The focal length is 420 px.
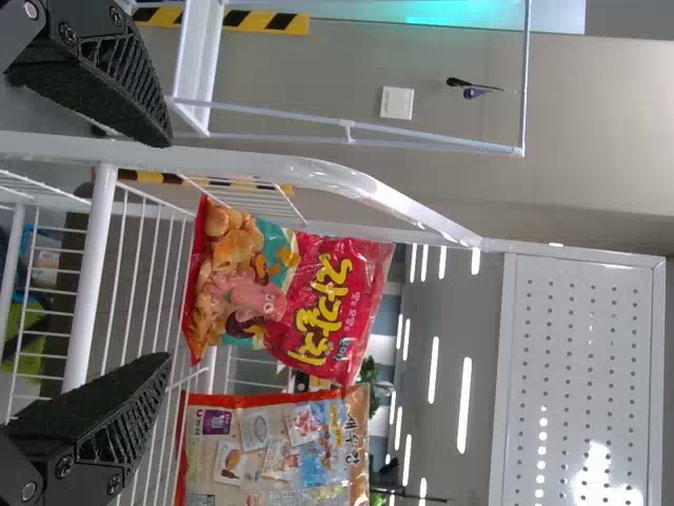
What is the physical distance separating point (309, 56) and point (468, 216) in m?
0.891

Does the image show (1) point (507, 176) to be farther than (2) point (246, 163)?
Yes

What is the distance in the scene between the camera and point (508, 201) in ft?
4.856

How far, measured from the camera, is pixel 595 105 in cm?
149.6

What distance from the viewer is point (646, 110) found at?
1482 millimetres

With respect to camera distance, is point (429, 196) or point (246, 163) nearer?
point (246, 163)

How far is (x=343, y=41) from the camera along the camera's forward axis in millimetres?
1595

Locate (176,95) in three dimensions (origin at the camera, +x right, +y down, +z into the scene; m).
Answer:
(-0.531, -0.511, 1.368)

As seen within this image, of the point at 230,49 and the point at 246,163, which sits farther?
the point at 230,49

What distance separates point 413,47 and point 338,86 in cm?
32.2

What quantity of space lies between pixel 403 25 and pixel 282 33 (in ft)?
1.548

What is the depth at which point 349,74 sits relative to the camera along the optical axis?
5.174 feet

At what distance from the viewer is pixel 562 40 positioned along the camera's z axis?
153.1 cm

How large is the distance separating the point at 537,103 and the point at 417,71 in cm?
45.8

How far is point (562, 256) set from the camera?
1.613ft

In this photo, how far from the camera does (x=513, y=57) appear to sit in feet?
5.031

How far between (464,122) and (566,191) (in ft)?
1.430

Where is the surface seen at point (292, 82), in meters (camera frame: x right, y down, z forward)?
(-0.169, -0.641, 1.591)

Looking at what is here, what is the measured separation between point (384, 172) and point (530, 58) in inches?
27.36

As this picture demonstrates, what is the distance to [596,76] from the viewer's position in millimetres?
1508

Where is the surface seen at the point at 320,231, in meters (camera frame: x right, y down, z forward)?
(-0.019, -0.021, 0.505)
